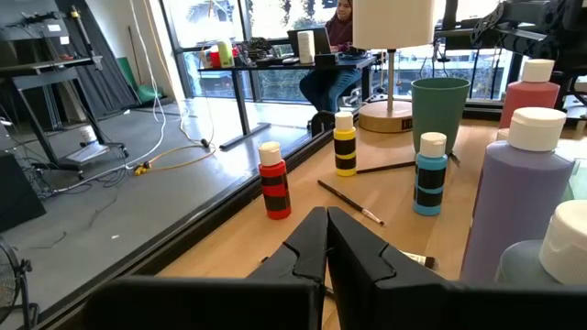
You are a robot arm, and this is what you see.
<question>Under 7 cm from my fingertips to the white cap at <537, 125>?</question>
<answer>No.</answer>
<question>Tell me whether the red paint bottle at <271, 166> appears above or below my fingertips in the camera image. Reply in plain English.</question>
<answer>In the camera image, the red paint bottle at <271, 166> is above the fingertips.</answer>
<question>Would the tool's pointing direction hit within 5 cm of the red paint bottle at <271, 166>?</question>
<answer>No.</answer>
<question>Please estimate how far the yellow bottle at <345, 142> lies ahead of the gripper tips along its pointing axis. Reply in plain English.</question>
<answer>Approximately 34.1 cm.</answer>
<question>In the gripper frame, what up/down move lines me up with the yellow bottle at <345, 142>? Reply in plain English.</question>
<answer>The TCP, moving up or down in gripper coordinates to center on the yellow bottle at <345, 142>, needs to go 6.2 cm down.</answer>
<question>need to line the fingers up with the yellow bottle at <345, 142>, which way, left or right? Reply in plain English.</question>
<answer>Right, I think.</answer>
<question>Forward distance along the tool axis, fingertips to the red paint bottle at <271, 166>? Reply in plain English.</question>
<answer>24.4 cm.</answer>
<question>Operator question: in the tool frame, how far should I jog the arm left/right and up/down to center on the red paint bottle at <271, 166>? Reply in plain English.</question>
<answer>It's 4.1 cm to the left and 6.6 cm down in the gripper's frame.</answer>
